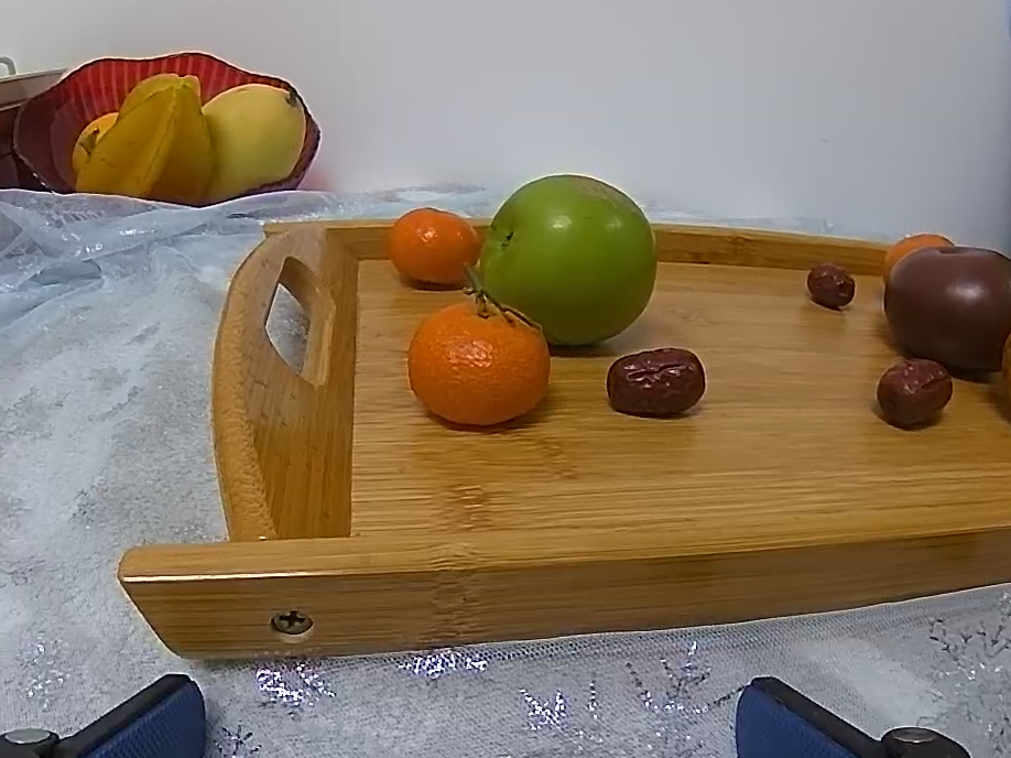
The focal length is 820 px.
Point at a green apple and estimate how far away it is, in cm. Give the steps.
Pixel: (568, 253)
Edge pixels: (504, 203), (642, 311)
Span in the image = √((642 - 504)² + (311 - 203)²) = 175 px
Actual span ≈ 5.8 cm
Distance from the camera = focal length · actual span / span in the image = 820 · 5.8 / 175 = 27.2 cm
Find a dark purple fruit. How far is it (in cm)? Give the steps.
Pixel: (648, 382)
Edge pixels: (606, 382), (705, 382)
Span in the image = 705 - 606 = 99 px
Actual span ≈ 3.0 cm
Distance from the camera = focal length · actual span / span in the image = 820 · 3.0 / 99 = 24.8 cm
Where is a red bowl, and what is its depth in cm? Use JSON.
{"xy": [49, 125], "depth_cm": 49.5}
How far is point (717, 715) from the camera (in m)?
0.158
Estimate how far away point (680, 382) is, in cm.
23.5
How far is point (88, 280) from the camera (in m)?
0.373
